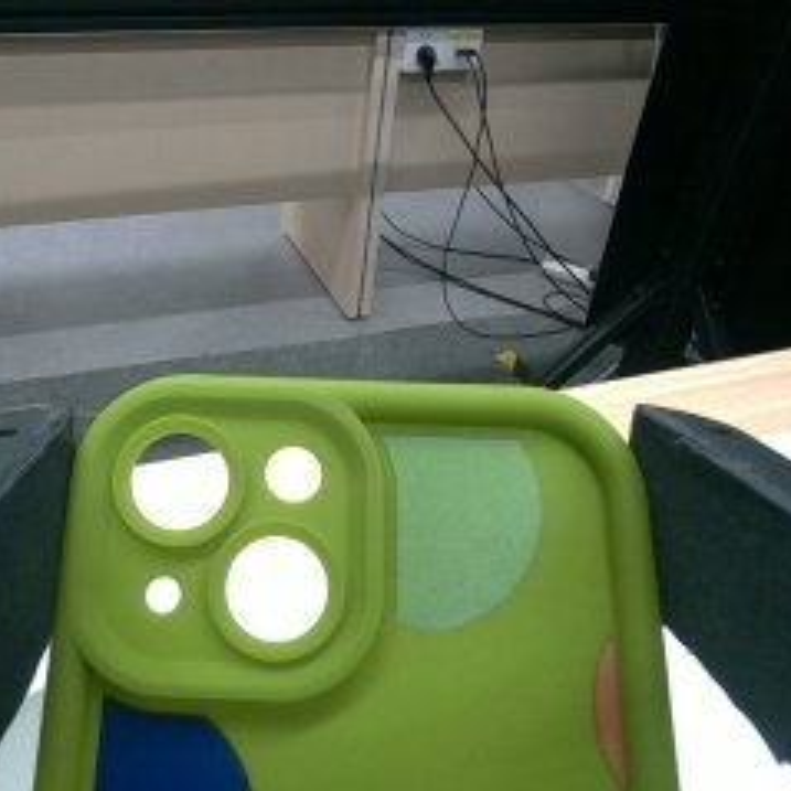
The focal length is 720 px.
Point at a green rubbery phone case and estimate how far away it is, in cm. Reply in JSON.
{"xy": [458, 670], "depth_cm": 8.7}
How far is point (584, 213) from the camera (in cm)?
230.6
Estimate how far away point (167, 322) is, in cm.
176.0
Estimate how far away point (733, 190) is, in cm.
120.6
